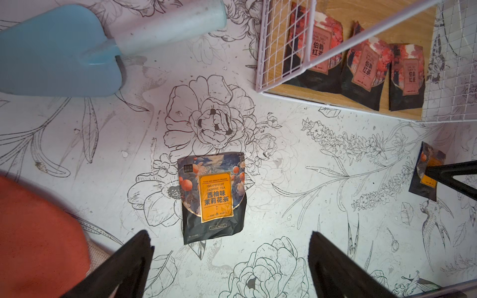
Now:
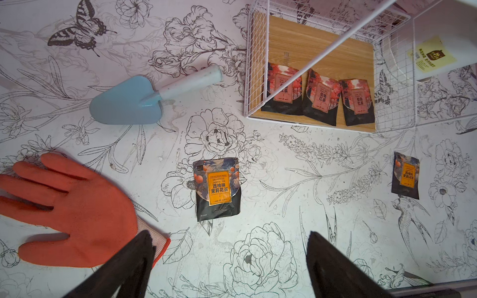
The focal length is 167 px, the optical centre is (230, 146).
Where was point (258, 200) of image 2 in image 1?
[269, 209]
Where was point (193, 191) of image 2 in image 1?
[178, 201]
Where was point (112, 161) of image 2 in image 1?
[38, 158]
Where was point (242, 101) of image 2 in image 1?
[254, 67]
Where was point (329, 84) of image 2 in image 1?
[377, 49]
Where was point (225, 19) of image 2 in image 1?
out of view
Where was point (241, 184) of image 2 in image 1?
[247, 189]
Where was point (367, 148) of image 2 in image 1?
[405, 141]
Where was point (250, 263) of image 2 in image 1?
[253, 288]
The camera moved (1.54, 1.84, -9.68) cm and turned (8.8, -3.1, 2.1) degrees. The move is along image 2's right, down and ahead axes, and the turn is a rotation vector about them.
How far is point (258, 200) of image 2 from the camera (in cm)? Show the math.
In image 1: (269, 209)
Lens distortion: small
Without the rotation = (269, 209) rotated by (-8.8, 3.1, -2.1) degrees = (285, 240)
Shift in y = 240 - 200 = 40 px
Pixels from centre = 240 - 146 = 94 px
Depth = (focal length * move down - pixels from centre * move ahead) / shift = (167 * 1.84 - 94 * (-9.68)) / 40 = (307.28 - (-909.92)) / 40 = 1217.2 / 40 = 30.4 cm
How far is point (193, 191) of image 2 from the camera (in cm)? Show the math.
In image 1: (178, 201)
Lens distortion: small
Without the rotation = (178, 201) rotated by (-8.8, 3.1, -2.1) degrees = (187, 232)
Shift in y = 232 - 191 = 41 px
Pixels from centre = 232 - 146 = 86 px
Depth = (focal length * move down - pixels from centre * move ahead) / shift = (167 * 1.84 - 86 * (-9.68)) / 41 = (307.28 - (-832.48)) / 41 = 1139.76 / 41 = 27.8 cm
